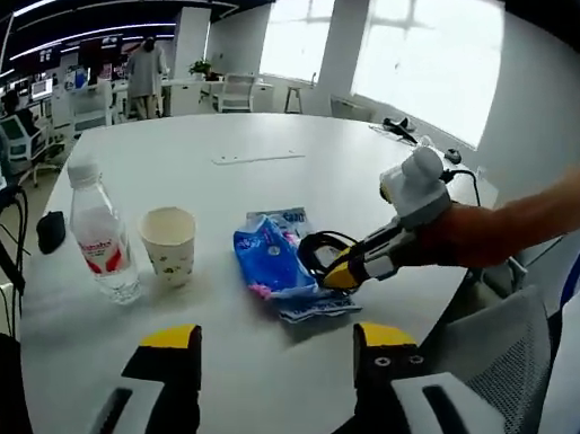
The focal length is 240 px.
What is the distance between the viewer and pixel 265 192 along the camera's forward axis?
1.653ft

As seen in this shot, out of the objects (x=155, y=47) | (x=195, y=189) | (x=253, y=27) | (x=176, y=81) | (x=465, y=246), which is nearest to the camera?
(x=465, y=246)

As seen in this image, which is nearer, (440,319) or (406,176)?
(406,176)

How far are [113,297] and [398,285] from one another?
1.329 feet

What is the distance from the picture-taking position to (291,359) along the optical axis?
225 mm

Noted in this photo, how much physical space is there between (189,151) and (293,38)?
407.6 cm

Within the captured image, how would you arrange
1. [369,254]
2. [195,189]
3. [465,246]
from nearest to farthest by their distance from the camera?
[465,246], [369,254], [195,189]

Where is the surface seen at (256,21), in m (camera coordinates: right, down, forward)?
(-0.652, -4.251, 3.844)

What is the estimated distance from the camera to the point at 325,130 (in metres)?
1.12

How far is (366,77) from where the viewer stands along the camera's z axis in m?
2.62

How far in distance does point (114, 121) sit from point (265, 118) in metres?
2.23

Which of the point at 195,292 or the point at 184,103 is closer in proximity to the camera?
the point at 195,292

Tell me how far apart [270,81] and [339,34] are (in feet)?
5.46

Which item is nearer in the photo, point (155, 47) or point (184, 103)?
point (155, 47)

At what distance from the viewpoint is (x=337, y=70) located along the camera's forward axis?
2848 mm

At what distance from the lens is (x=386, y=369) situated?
6.8 cm

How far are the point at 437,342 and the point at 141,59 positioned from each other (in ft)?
10.07

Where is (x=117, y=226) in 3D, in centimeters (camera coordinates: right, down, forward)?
(-16.0, 0.8, 18.0)

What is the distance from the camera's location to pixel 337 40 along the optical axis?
2.66 m

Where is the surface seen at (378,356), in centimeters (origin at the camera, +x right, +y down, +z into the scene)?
(3.5, 5.4, 7.7)

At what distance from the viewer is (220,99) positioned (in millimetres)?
2876

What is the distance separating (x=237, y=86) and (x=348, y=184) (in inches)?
119.60

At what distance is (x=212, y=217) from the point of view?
39.9cm
